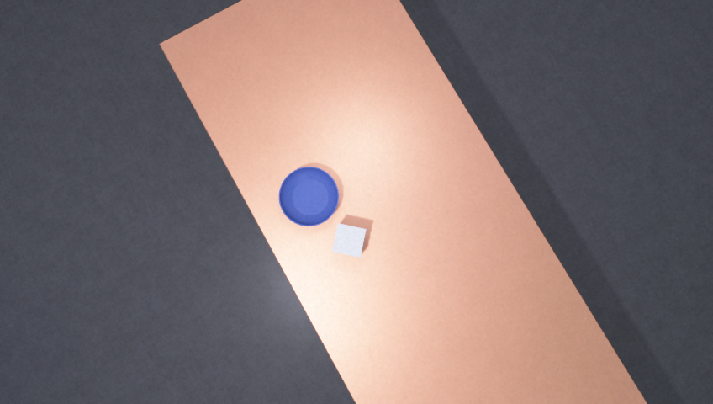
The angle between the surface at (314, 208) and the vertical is 90°.
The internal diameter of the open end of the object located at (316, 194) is 127 mm.
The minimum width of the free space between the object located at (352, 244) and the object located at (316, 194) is 23 mm.
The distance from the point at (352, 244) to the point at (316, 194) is 148 mm.
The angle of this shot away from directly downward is 5°.
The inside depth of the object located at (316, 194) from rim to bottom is 27 mm.
